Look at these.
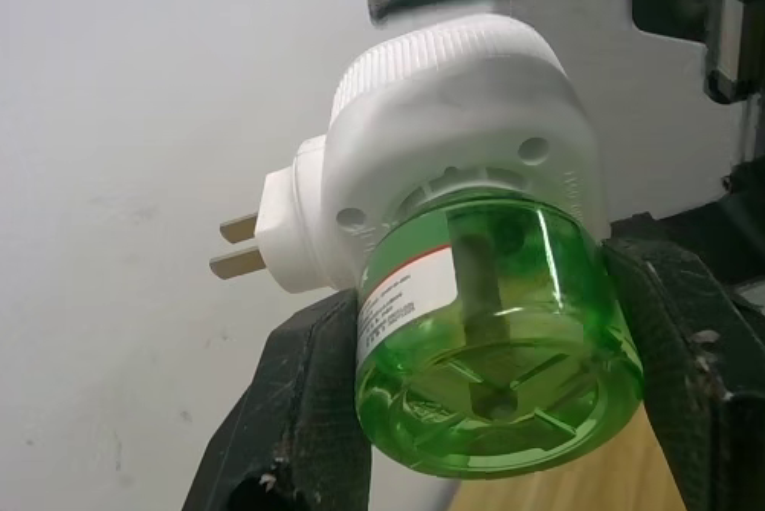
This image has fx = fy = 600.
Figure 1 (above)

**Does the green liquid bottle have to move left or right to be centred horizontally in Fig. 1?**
Left.

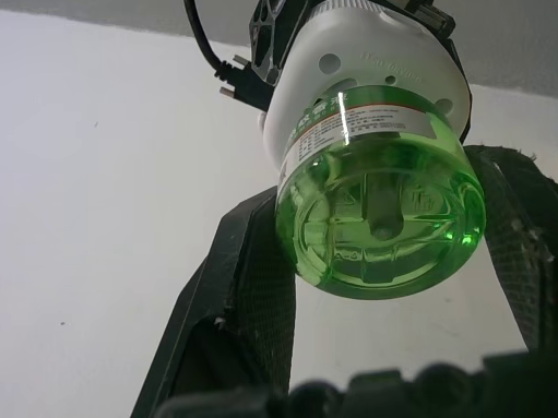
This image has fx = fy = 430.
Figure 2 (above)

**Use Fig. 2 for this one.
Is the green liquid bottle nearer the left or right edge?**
Right.

